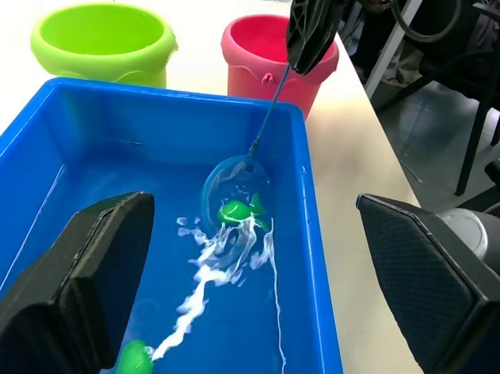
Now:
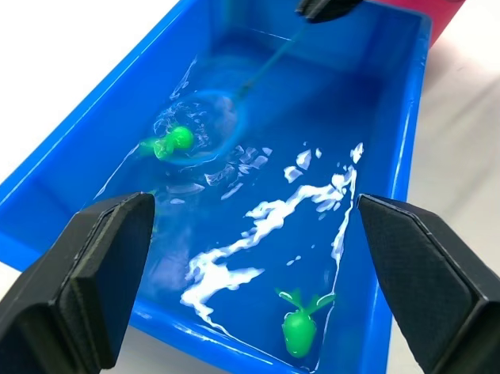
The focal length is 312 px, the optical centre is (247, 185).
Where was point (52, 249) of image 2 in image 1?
on the gripper
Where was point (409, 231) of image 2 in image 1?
on the gripper
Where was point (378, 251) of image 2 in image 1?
on the gripper
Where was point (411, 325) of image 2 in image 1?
on the gripper
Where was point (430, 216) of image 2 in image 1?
on the gripper
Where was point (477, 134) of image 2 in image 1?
hidden
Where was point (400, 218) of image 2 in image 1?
on the gripper
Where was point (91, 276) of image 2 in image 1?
on the gripper
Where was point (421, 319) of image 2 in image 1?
on the gripper
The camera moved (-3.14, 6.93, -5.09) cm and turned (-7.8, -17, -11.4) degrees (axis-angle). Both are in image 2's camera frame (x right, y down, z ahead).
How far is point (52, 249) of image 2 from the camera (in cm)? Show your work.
Same point in image 1: it moves with the camera, so can't triangulate
Depth by eye: about 6.2 cm
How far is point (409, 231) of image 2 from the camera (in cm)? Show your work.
Same point in image 1: it moves with the camera, so can't triangulate
Depth by eye: about 7.4 cm
